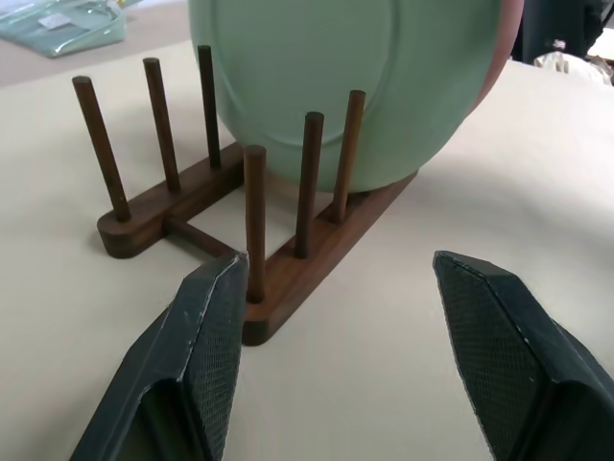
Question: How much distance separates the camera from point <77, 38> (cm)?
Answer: 45.5 centimetres

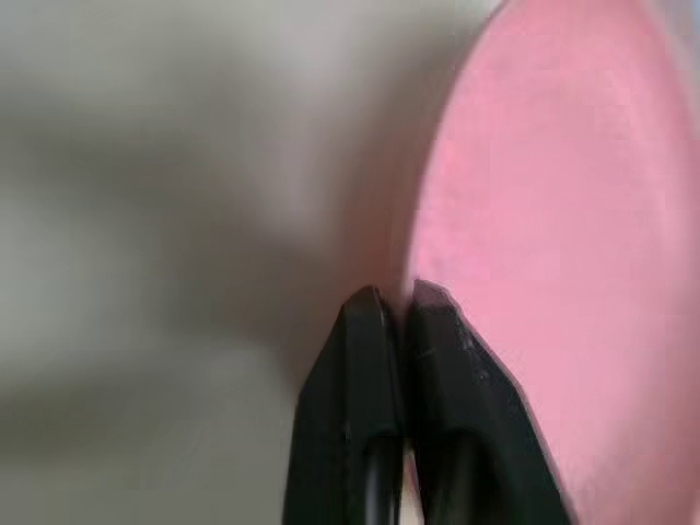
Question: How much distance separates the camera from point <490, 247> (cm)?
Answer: 12.5 centimetres

